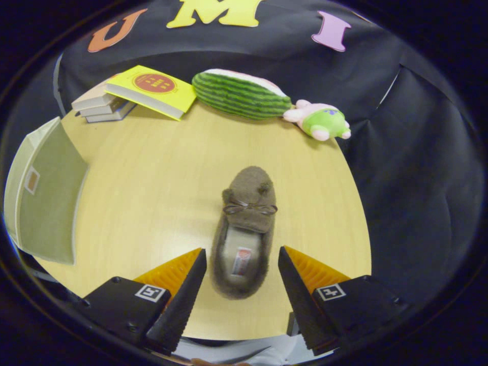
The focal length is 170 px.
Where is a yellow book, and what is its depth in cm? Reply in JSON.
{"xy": [142, 85], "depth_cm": 30.7}
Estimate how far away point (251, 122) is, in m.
0.460
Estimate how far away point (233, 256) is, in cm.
20.1
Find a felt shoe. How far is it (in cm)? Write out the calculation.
Pixel: (244, 233)
Edges: (218, 228), (271, 237)
Size in pixels = sqrt((271 - 218)^2 + (237 - 228)^2) = 54 px
Actual size ≈ 7.5 cm
Distance from the camera = focal length * actual size / size in pixels = 170 * 7.5 / 54 = 23.6 cm
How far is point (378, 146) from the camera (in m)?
0.623
